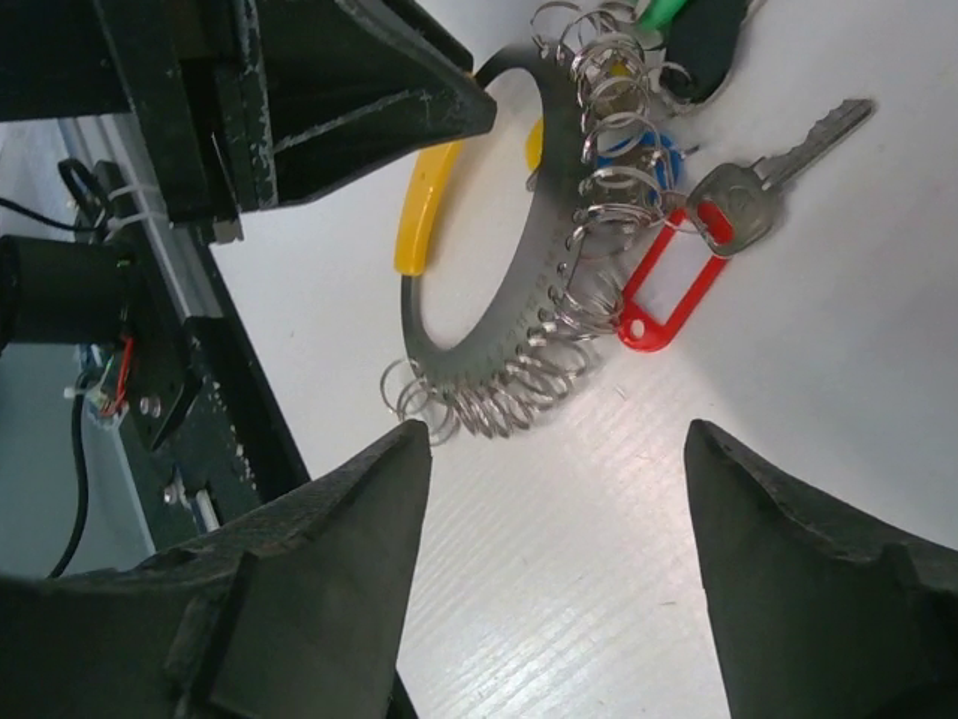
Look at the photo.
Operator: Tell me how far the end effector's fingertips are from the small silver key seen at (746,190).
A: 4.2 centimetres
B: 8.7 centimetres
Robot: B
